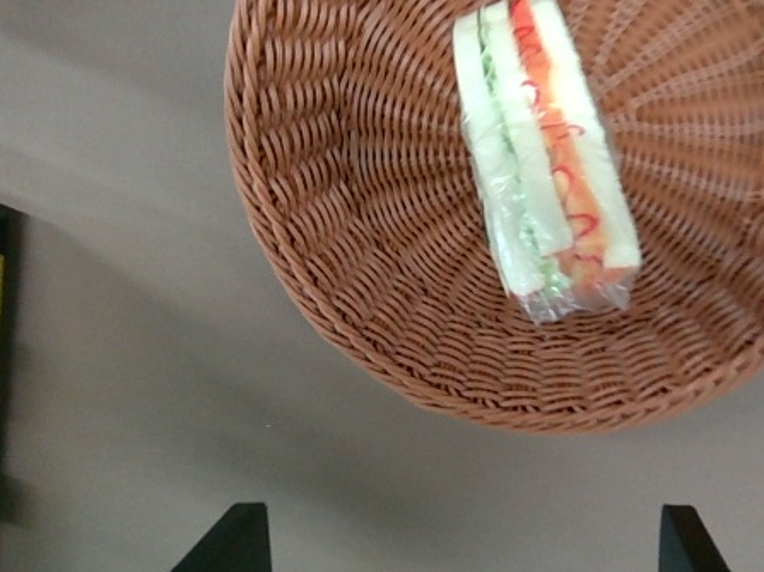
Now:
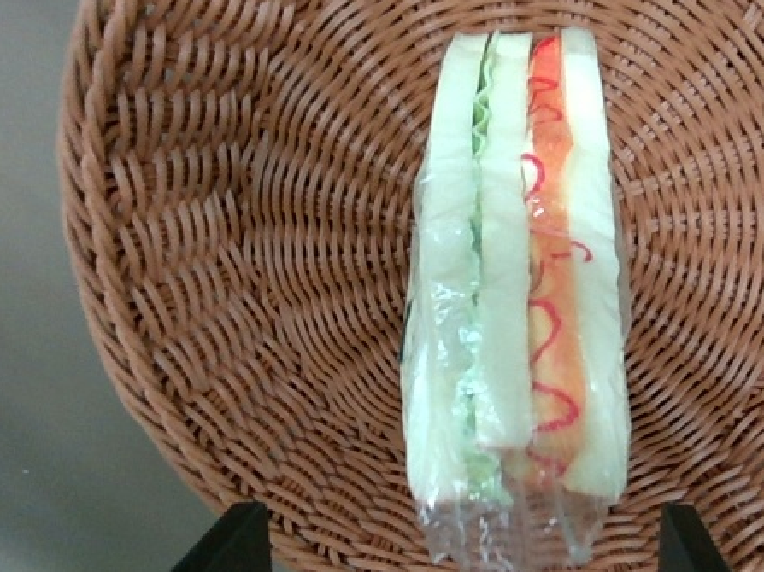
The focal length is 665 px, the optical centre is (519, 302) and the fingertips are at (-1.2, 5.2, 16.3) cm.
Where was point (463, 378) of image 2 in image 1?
[522, 219]
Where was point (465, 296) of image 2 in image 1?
[510, 176]
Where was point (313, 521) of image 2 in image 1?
[468, 385]
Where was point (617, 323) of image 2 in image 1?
[609, 165]
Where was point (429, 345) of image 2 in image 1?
[498, 212]
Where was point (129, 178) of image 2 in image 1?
[282, 190]
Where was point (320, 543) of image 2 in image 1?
[477, 397]
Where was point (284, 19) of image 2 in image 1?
[340, 50]
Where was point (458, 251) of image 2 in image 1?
[499, 154]
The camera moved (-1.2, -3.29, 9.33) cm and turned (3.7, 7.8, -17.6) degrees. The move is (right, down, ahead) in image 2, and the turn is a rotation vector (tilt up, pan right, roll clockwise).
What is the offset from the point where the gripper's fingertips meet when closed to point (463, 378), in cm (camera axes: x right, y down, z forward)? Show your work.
In image 1: (522, 219)
Lens distortion: small
Without the rotation = (522, 219) rotated by (-3.7, -7.8, 17.6) degrees = (451, 252)
Parallax in y = 252 − 378 = -126 px
Pixels from centre = 252 − 302 = -50 px
Depth = (focal length × move down − pixels from centre × move ahead) ÷ parallax = (665 × (-3.29) − (-50) × 9.33) ÷ (-126) = (-2187.85 − (-466.5)) ÷ (-126) = -1721.35 ÷ (-126) = 13.7 cm
Right of the camera = (x − centre x) × depth ÷ focal length = (463 − 519) × 13.7 ÷ 665 = -1.2 cm
Down from the camera = (y − centre y) × depth ÷ focal length = (378 − 302) × 13.7 ÷ 665 = 1.6 cm
Offset = (right, down, depth) − fingertips = (-1.2, 1.6, 13.7) − (-1.2, 5.2, 16.3) = (0.0, -3.6, -2.6) cm
Would closing now pinch that exact spot? no
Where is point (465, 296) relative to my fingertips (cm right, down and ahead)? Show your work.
In image 1: (510, 176)
Lens distortion: small
Without the rotation = (510, 176) rotated by (-3.7, -7.8, 17.6) degrees = (453, 208)
Parallax in y = 208 − 296 = -88 px
Pixels from centre = 208 − 302 = -94 px
Depth = (focal length × move down − pixels from centre × move ahead) ÷ parallax = (665 × (-3.29) − (-94) × 9.33) ÷ (-88) = (-2187.85 − (-877.02)) ÷ (-88) = -1310.83 ÷ (-88) = 14.9 cm
Right of the camera = (x − centre x) × depth ÷ focal length = (465 − 519) × 14.9 ÷ 665 = -1.2 cm
Down from the camera = (y − centre y) × depth ÷ focal length = (296 − 302) × 14.9 ÷ 665 = -0.1 cm
Offset = (right, down, depth) − fingertips = (-1.2, -0.1, 14.9) − (-1.2, 5.2, 16.3) = (0.0, -5.3, -1.4) cm
Would closing now pinch that exact spot? no
